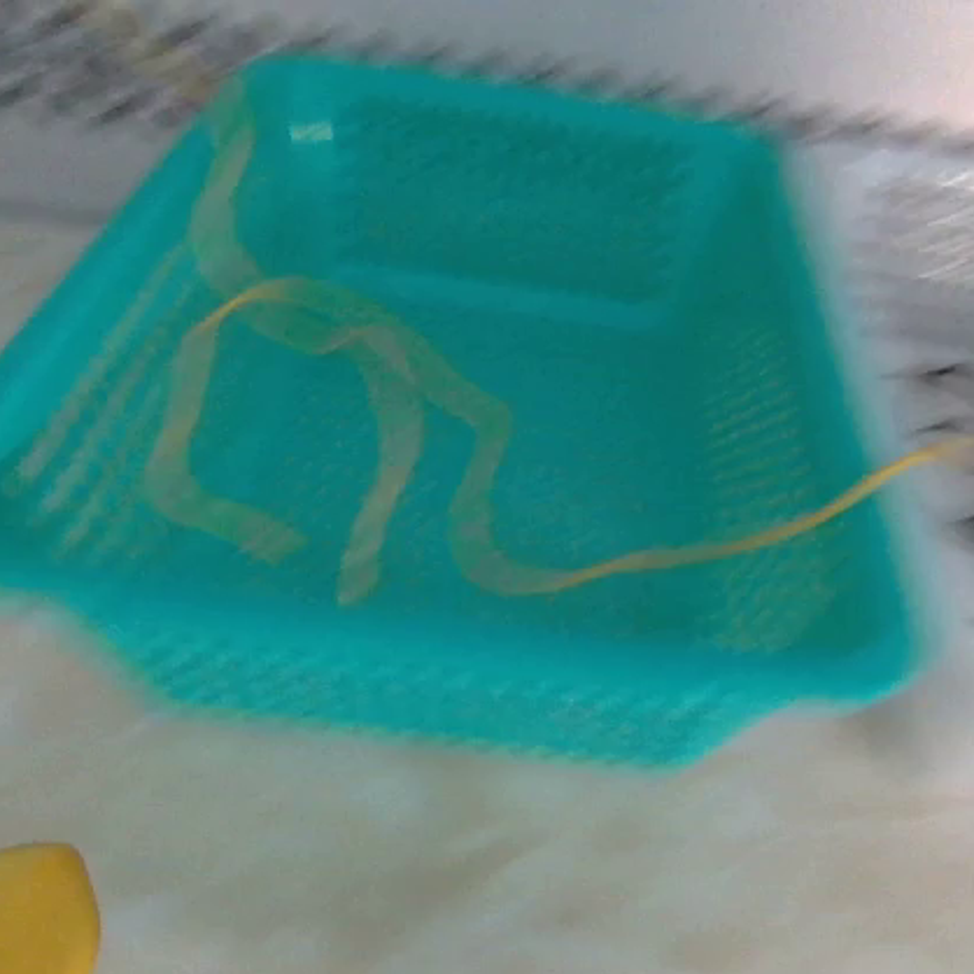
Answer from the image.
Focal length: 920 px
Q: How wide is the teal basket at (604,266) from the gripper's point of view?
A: 25.6 cm
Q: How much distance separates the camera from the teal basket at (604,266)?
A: 48.7 cm
